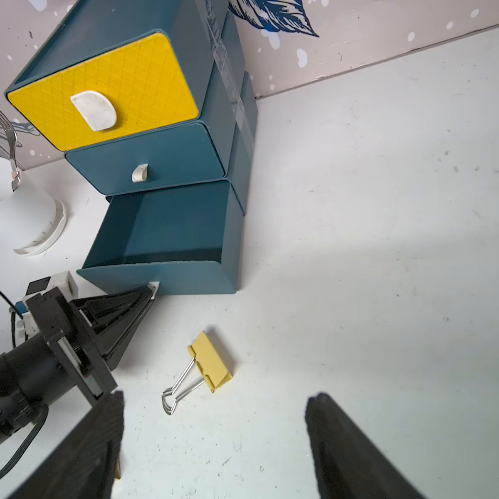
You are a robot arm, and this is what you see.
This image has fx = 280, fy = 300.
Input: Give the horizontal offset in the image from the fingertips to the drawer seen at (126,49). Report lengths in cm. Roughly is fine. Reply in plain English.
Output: Maybe 7 cm left.
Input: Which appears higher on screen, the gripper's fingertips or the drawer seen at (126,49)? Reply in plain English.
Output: The drawer seen at (126,49) is higher in the picture.
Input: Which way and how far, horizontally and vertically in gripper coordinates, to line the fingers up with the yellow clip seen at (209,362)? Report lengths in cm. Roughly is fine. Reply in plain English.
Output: Go 1 cm left and 14 cm down.
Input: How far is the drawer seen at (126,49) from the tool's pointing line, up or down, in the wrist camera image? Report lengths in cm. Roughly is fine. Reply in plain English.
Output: Shift 12 cm up to line up.
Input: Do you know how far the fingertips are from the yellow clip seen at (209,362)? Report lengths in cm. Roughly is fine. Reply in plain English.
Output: Distance is 20 cm.
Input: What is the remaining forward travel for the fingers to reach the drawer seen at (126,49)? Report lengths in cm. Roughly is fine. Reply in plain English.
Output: 20 cm forward.
